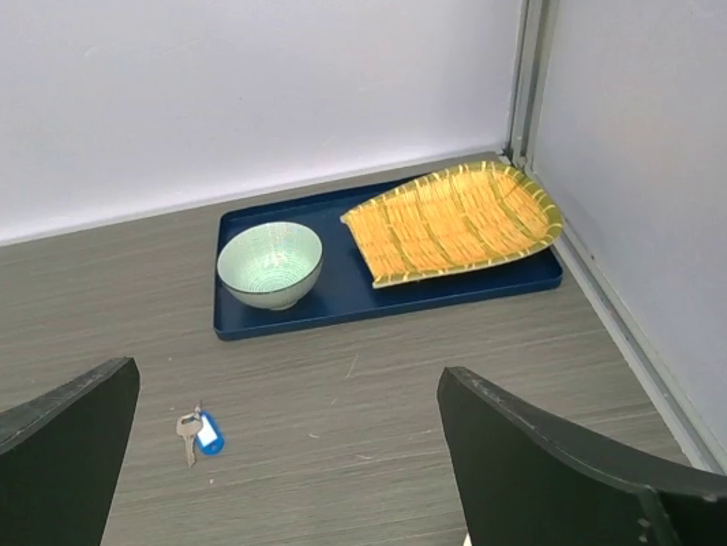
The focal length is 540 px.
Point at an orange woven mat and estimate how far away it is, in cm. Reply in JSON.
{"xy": [452, 221], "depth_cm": 59.8}
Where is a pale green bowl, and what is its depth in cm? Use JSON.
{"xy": [270, 264], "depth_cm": 57.7}
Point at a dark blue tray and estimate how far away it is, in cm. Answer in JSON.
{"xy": [340, 280], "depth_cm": 58.4}
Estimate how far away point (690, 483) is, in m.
0.065
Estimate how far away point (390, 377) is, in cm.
49.3
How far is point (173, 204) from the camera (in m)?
0.769
